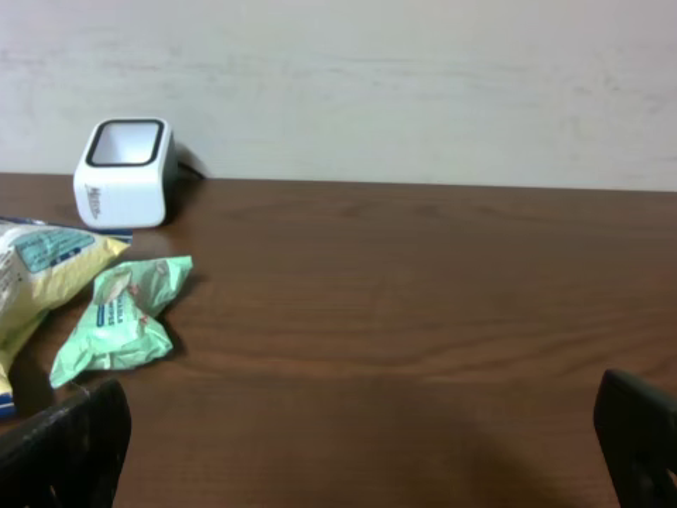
Q: What is the distance between the camera and point column 442, row 99? Measure in cm.
A: Around 55.2 centimeters
Q: How far from point column 560, row 481 is point column 287, row 371? Measure in cm.
A: Around 18.1 centimeters
Q: How far into the scene is point column 560, row 481, counting from the camera? Measure in cm.
A: Around 25.0 centimeters
Q: Tell me the distance from the camera to point column 287, row 371. Measure in cm.
A: Around 32.2 centimeters
Q: Point column 148, row 234 from point column 581, row 95, distance? Measure in cm.
A: Around 52.8 centimeters
Q: Give me the direct distance from point column 57, row 136 to point column 442, row 99. Measure in cm.
A: Around 48.9 centimeters
Q: the depth at point column 642, row 82? Measure in cm.
A: Around 53.3 centimeters
Q: Please report the distance between the lens and point column 148, row 234. Measure in cm.
A: Around 48.7 centimeters
